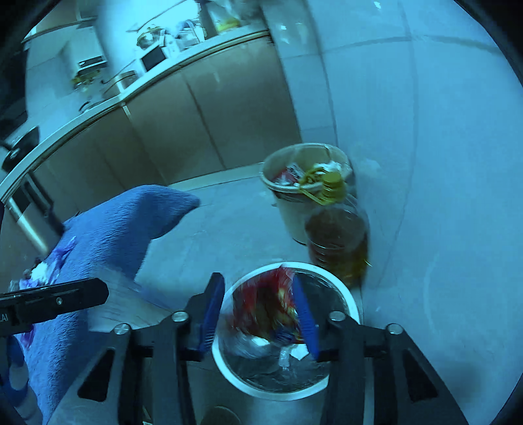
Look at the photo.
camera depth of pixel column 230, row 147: 100.1 centimeters
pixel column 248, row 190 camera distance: 105.0 centimeters
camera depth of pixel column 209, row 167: 111.9 centimeters
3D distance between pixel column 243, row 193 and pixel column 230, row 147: 26.0 centimeters
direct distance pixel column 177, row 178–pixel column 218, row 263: 72.6 centimeters
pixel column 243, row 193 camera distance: 104.8 centimeters
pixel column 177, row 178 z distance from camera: 120.3 centimeters
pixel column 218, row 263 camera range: 77.5 centimeters
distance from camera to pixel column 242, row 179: 115.1 centimeters
